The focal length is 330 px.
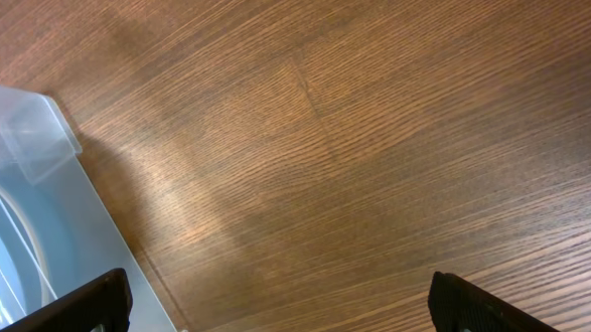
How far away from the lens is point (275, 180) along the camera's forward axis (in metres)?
0.280

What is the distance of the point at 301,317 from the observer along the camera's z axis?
11.50 inches

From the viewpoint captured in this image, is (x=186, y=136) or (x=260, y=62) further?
(x=186, y=136)

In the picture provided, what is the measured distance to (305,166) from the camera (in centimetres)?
27.4

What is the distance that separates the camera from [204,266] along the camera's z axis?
0.304m

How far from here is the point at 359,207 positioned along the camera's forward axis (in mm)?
269

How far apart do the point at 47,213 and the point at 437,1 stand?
0.349 meters

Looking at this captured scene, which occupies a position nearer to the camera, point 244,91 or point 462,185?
point 462,185

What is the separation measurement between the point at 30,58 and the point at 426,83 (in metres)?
0.369

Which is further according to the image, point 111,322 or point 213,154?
point 213,154

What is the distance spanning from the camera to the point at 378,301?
277 mm

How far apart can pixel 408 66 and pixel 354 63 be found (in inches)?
1.58

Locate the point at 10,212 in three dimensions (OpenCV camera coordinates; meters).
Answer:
(-0.214, 0.035, 0.238)

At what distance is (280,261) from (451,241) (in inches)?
5.58

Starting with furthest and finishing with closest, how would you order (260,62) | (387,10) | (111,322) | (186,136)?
(186,136) > (260,62) > (387,10) > (111,322)

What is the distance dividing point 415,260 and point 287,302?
11.7 centimetres

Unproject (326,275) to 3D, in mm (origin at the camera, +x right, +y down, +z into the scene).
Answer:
(27, 94, 282)

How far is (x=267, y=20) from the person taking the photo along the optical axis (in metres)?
0.265

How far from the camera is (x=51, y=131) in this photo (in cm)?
29.4

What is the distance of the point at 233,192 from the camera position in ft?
0.948

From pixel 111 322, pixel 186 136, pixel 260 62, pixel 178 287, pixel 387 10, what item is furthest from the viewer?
pixel 178 287

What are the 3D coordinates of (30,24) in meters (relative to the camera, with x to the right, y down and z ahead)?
(-0.258, -0.138, 0.309)

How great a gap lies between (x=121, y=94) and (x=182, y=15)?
0.304 ft
